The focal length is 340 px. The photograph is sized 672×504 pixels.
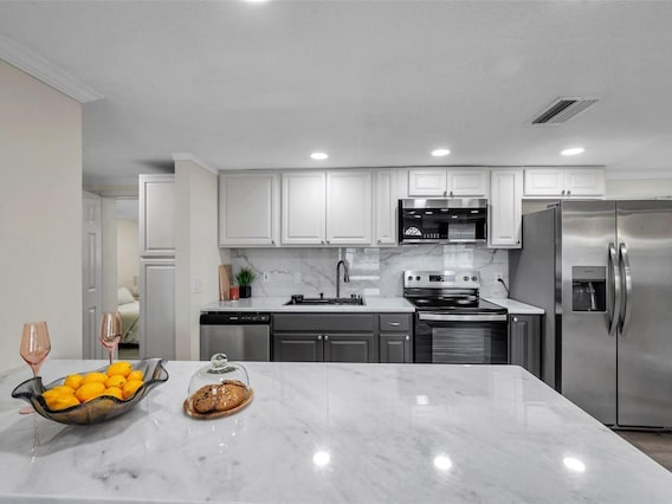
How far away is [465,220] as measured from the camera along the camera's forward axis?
3369 millimetres

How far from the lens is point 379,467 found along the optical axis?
0.77 metres

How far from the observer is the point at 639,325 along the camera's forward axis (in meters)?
2.64

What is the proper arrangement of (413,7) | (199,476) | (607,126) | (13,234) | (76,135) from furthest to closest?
(607,126), (76,135), (13,234), (413,7), (199,476)

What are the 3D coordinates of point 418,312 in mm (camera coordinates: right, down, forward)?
(752, 555, 3049)

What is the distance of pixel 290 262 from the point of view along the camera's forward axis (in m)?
3.85

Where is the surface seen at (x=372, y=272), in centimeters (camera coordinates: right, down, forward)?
(41, 23, 378)

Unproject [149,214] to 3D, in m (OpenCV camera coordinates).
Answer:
(-1.84, -0.37, 3.36)

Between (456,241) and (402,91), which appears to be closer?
(402,91)

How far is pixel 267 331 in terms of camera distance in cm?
311

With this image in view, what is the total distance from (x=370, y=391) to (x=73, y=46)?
1.90 meters

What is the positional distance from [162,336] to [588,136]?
13.4 feet

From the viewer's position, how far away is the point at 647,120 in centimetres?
222

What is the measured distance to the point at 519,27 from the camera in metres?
1.32

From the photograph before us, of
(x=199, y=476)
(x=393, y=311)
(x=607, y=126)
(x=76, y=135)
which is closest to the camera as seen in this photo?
(x=199, y=476)

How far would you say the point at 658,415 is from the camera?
2645mm

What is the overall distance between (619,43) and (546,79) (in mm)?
322

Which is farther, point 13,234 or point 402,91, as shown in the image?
point 402,91

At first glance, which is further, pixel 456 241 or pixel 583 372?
pixel 456 241

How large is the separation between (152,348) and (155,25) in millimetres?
2913

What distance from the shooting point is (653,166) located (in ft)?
11.2

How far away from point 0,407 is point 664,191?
214 inches

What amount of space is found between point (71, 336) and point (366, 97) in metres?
2.04
